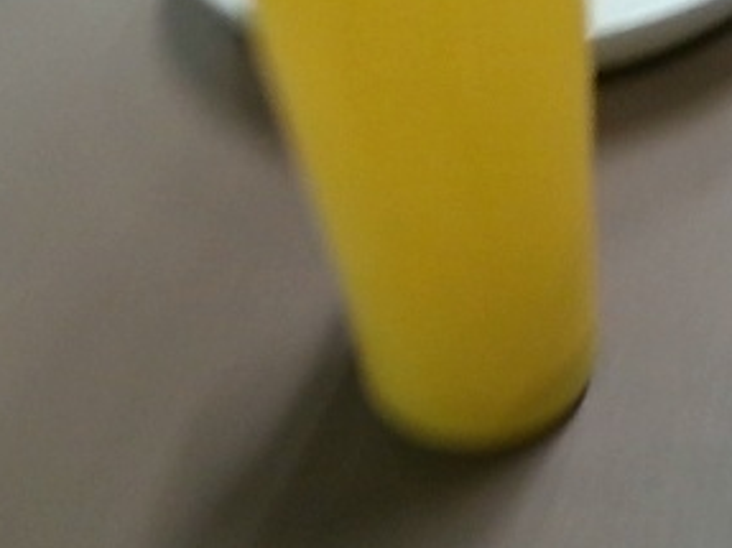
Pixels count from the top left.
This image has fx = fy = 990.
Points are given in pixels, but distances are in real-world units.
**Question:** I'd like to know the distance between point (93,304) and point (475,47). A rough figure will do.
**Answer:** roughly 14cm

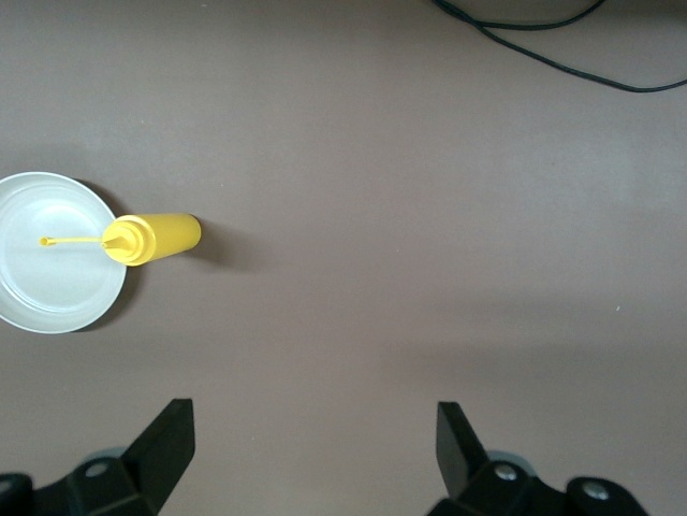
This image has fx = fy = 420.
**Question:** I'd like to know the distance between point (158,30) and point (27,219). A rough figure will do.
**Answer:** roughly 29cm

